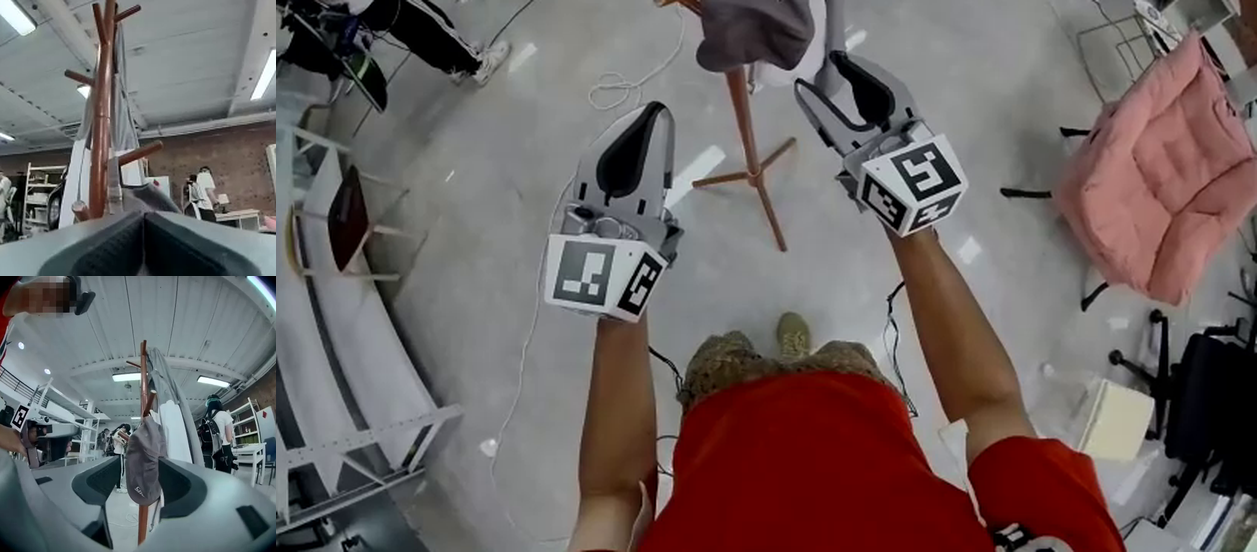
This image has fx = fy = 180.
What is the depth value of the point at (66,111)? Roughly 3.82 m.
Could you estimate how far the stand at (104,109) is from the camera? Roughly 0.36 m.
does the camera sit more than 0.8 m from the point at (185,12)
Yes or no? Yes.
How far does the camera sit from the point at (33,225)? Roughly 4.03 m.
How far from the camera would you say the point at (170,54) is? Roughly 2.35 m.
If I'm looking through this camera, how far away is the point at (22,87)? Roughly 2.88 m.
